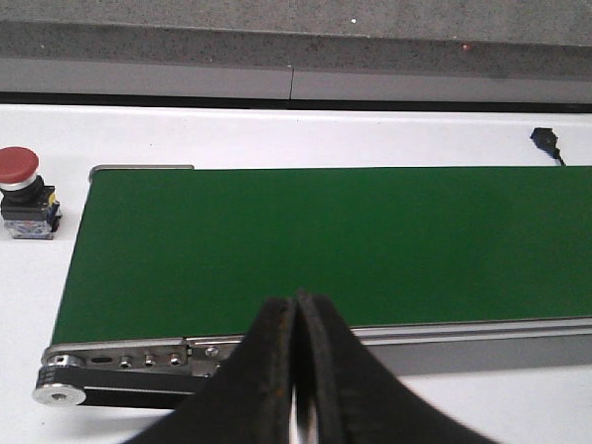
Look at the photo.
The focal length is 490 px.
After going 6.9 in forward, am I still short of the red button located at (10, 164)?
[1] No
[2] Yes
2

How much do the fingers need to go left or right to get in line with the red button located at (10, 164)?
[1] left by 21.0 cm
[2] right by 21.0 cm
1

